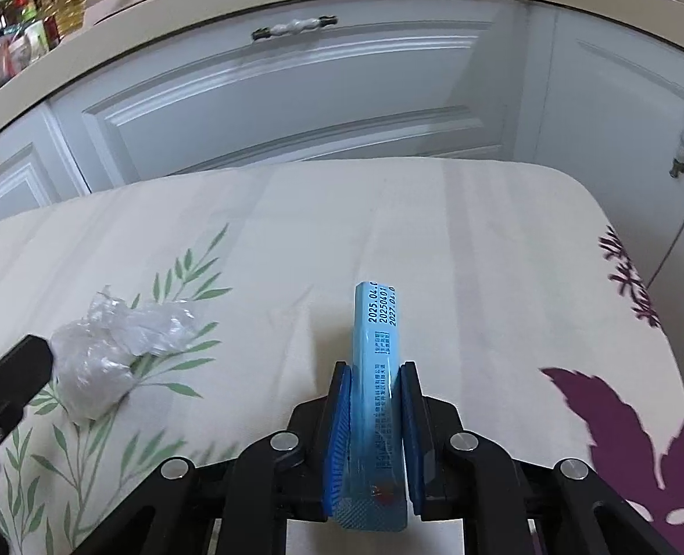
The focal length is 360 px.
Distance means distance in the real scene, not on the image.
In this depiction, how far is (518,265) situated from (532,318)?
33mm

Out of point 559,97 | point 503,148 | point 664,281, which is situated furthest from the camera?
point 503,148

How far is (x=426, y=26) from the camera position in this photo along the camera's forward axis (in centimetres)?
45.2

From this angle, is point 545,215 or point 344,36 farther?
point 344,36

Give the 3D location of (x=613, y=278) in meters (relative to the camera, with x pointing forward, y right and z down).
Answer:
(0.148, 0.141, 0.000)

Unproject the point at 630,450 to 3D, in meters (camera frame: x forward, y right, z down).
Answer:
(0.092, 0.109, 0.067)

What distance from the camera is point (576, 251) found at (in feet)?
0.543

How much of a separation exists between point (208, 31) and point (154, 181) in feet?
0.884

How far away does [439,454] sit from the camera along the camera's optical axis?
0.072 metres

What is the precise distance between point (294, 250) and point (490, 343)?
11.1 centimetres

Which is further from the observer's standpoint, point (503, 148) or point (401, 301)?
point (503, 148)

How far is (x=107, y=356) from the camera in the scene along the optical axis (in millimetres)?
122

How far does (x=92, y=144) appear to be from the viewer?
0.437 metres

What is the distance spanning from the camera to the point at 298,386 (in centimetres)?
13.7

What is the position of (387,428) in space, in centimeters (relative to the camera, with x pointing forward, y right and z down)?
(10.2, 1.3, 4.6)

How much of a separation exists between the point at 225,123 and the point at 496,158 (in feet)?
1.758

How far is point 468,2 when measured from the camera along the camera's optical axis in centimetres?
42.5

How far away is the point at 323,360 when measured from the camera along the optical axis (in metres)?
0.144

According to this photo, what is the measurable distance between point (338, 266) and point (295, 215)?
53mm

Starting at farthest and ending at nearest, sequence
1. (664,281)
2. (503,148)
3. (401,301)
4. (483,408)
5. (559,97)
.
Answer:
(503,148)
(559,97)
(664,281)
(401,301)
(483,408)

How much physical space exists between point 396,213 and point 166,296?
0.139 metres

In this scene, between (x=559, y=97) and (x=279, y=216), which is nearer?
(x=279, y=216)

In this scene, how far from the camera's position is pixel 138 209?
25.5 centimetres
